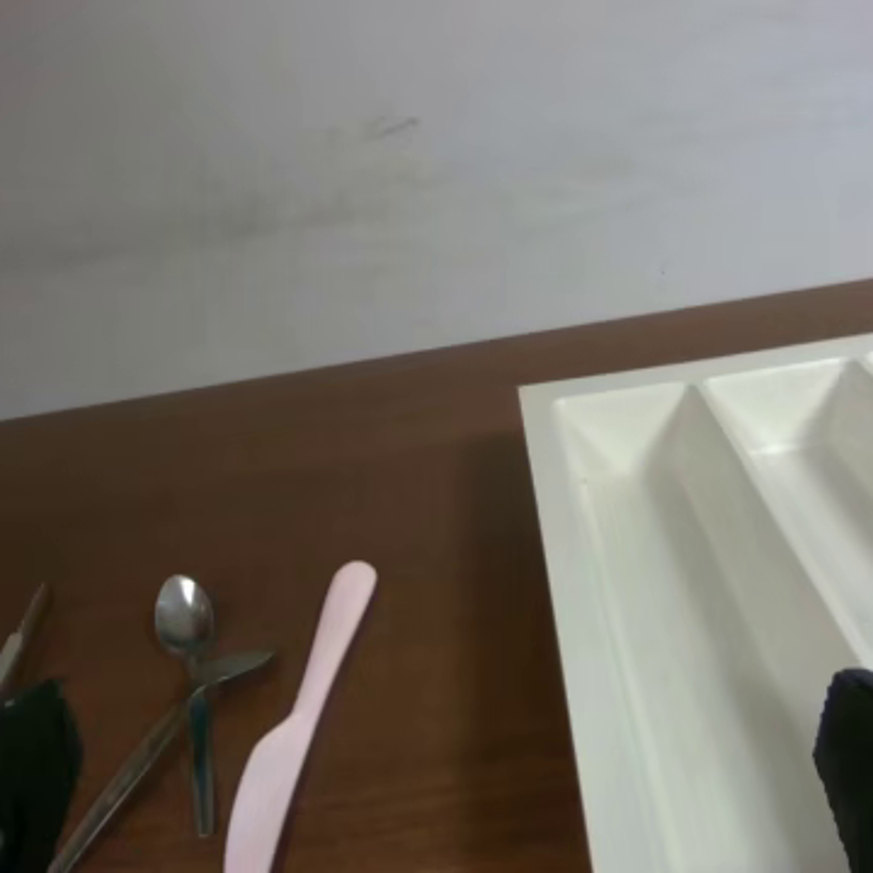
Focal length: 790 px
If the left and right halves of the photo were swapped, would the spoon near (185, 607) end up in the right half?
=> Yes.
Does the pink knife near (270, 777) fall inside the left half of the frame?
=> Yes.
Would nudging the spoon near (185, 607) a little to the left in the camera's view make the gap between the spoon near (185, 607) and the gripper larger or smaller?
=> Larger.
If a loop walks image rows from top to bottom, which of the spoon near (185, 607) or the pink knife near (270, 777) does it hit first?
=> The spoon.
